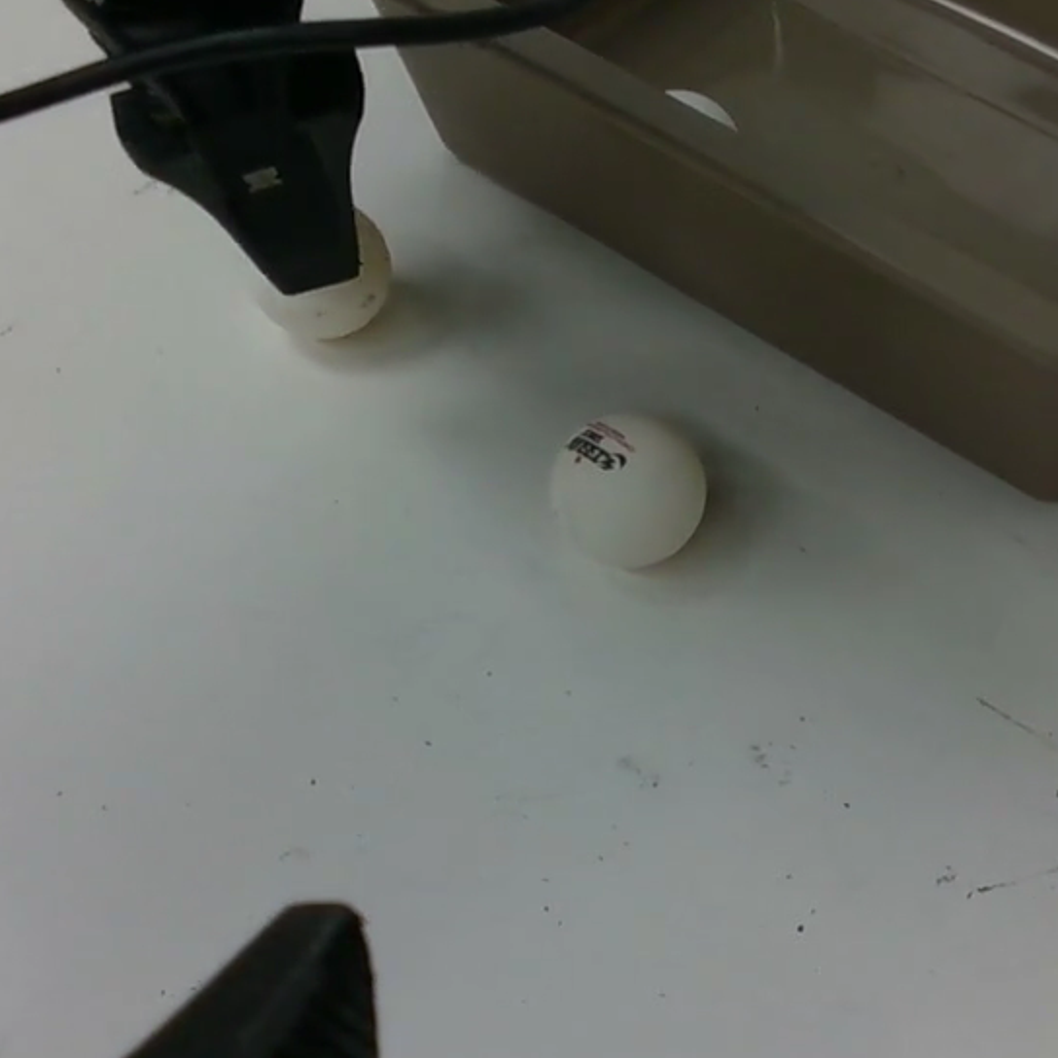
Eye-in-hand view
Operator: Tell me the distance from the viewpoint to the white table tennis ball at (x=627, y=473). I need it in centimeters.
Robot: 43.5
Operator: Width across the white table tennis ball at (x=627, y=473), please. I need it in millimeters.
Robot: 38
